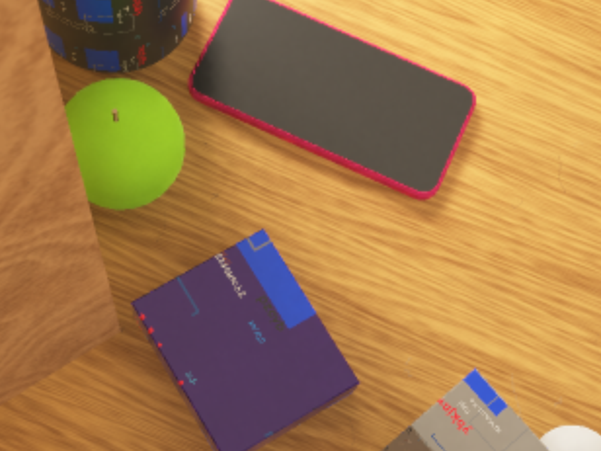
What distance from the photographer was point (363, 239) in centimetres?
61.5

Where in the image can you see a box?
(244, 348)

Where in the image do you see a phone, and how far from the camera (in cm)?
[332,94], 63.1 cm

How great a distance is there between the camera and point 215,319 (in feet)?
1.857

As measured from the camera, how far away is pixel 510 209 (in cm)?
62.8

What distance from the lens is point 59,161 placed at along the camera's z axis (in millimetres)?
363

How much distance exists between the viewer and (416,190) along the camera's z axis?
2.026ft

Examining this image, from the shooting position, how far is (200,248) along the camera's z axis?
0.605 m

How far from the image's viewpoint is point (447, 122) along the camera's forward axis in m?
0.632

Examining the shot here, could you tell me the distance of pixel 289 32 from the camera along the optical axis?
64.0 centimetres
